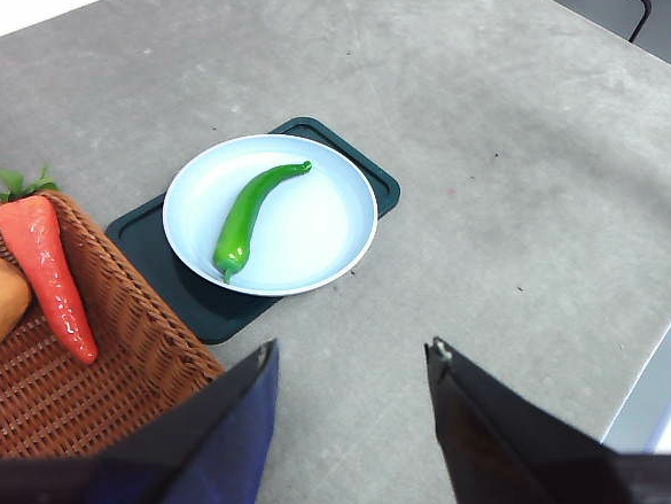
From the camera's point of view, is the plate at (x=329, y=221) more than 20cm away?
yes

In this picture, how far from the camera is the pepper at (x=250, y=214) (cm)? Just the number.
49.2

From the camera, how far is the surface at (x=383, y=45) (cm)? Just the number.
72.0

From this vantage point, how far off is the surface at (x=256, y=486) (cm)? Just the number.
11.2

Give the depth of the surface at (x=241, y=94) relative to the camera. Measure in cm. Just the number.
63.2

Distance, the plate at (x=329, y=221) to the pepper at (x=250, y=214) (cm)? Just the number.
8.2

